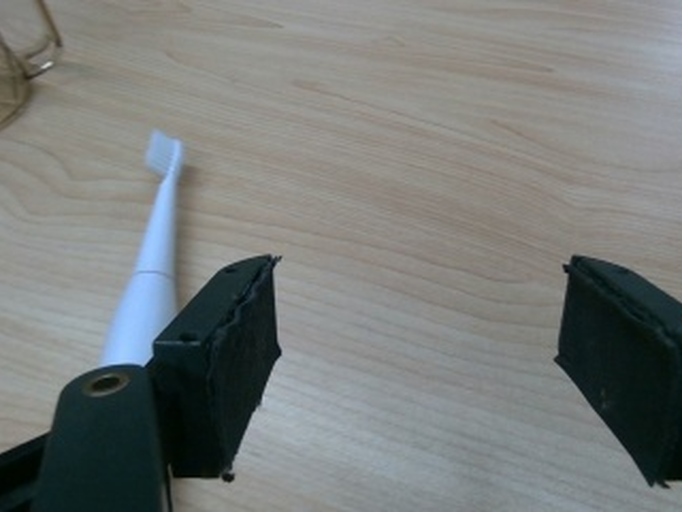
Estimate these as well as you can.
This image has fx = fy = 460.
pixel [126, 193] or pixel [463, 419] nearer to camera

pixel [463, 419]

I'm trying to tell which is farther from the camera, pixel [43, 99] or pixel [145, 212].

pixel [43, 99]

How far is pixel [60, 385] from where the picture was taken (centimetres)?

18 centimeters

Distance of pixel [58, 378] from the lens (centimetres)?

18 centimeters

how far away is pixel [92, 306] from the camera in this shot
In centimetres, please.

20 centimeters

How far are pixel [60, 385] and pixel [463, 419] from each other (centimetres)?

15 centimeters

